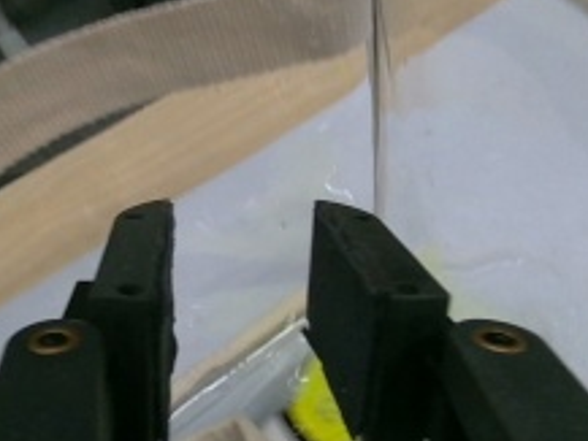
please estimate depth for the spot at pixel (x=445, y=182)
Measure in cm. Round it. Around 31 centimetres
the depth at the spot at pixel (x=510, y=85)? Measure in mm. Around 355 millimetres
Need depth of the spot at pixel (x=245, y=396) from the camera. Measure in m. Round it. Around 0.24 metres
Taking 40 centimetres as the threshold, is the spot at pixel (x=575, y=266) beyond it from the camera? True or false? False
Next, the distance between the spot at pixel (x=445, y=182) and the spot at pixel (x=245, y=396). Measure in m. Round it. Around 0.15 metres
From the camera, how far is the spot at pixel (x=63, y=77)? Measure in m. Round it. Around 0.15 metres
